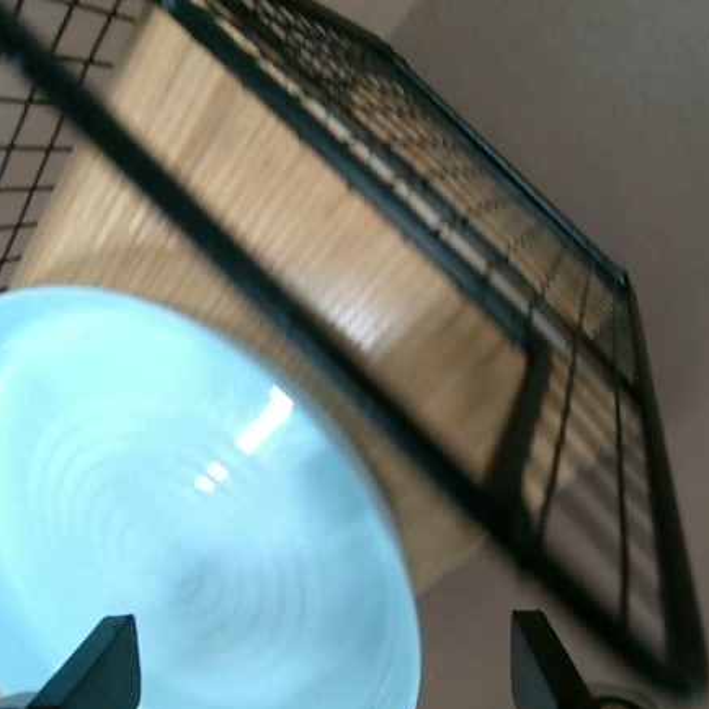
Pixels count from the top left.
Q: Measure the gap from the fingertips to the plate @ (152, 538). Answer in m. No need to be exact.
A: 0.07
